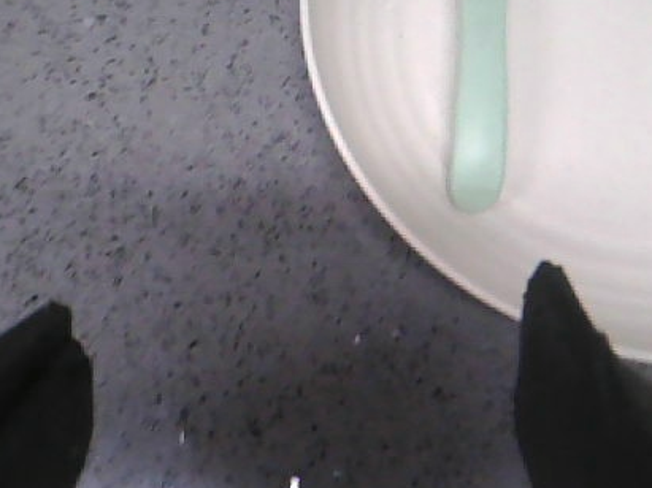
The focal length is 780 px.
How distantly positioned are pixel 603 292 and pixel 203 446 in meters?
0.133

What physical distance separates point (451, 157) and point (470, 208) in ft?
0.063

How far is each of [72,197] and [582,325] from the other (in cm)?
20.0

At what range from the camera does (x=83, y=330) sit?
9.81 inches

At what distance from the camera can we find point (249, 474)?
0.238 meters

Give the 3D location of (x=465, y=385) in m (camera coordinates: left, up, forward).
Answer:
(-0.043, -0.043, 0.242)

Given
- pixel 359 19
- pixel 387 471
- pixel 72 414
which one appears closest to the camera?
pixel 72 414

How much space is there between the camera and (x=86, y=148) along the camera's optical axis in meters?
0.264

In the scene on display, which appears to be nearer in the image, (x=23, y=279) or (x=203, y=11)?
(x=23, y=279)

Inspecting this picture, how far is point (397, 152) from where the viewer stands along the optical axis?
0.254m

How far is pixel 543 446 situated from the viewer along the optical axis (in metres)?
0.106

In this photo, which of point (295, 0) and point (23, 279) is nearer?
point (23, 279)

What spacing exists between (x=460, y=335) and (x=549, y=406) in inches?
5.63

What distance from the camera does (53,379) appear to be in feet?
0.321

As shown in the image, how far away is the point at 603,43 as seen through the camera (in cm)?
26.7

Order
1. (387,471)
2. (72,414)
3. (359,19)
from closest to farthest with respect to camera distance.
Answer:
(72,414), (387,471), (359,19)

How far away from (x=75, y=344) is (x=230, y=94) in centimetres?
17.6

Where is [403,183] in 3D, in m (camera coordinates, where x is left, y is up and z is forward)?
(-0.025, 0.019, 0.246)

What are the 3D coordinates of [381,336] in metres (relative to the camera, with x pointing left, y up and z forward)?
(-0.017, -0.029, 0.247)

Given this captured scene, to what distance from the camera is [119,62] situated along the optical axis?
271 millimetres

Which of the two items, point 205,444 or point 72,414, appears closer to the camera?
point 72,414

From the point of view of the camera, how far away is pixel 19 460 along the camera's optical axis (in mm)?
91

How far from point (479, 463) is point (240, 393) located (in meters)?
0.075
